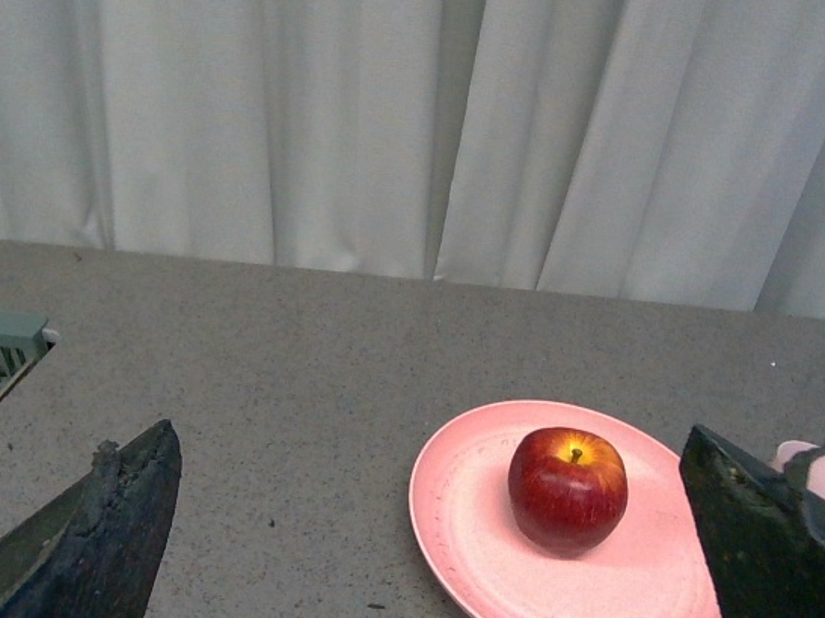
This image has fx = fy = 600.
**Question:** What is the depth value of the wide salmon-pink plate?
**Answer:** 0.425 meters

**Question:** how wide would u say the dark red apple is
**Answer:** 0.074 meters

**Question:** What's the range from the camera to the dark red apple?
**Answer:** 0.378 meters

